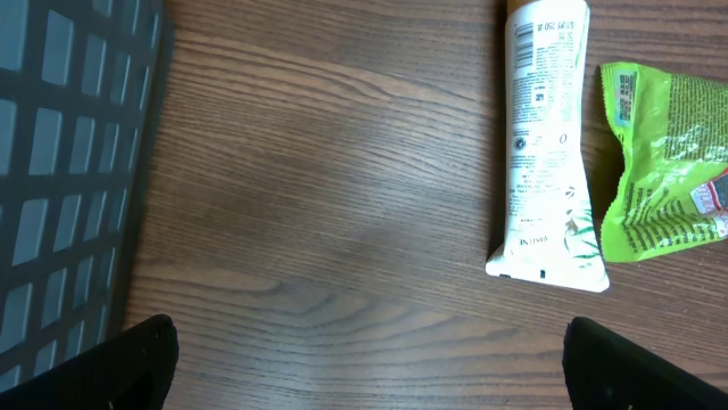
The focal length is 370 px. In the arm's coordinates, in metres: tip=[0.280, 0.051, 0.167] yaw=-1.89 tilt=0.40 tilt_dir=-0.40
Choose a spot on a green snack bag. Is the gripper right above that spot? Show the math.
Green snack bag: at (666, 218)
Where the gripper would land: (356, 238)
Gap right in the image ≈ 0.216 m
Gap up in the image ≈ 0.020 m
Image right, in the arm's axes = (cos(yaw), sin(yaw)) = (cos(-1.89), sin(-1.89)) = (-0.314, -0.949)
Image up, in the arm's axes = (-sin(yaw), cos(yaw)) = (0.949, -0.314)
Move = gap right × image right + gap up × image up = 0.216 × (-0.314, -0.949) + 0.020 × (0.949, -0.314) = (-0.049, -0.211) m
Goal = tip + move = (0.280, 0.051) + (-0.049, -0.211) = (0.231, -0.160) m
Length of the move = √((-0.049)² + (-0.211)²) = 0.217 m
Lined up (within 0.02 m)? 0.217 ≥ 0.02, so no
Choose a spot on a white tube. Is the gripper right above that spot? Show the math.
White tube: at (549, 254)
Where the gripper would land: (356, 238)
Gap right in the image ≈ 0.126 m
Gap up in the image ≈ -0.004 m
Image right, in the arm's axes = (cos(yaw), sin(yaw)) = (cos(-1.89), sin(-1.89)) = (-0.314, -0.949)
Image up, in the arm's axes = (-sin(yaw), cos(yaw)) = (0.949, -0.314)
Move = gap right × image right + gap up × image up = 0.126 × (-0.314, -0.949) + (-0.004) × (0.949, -0.314) = (-0.043, -0.118) m
Goal = tip + move = (0.280, 0.051) + (-0.043, -0.118) = (0.237, -0.067) m
Length of the move = √((-0.043)² + (-0.118)²) = 0.126 m
Lined up (within 0.02 m)? 0.126 ≥ 0.02, so no
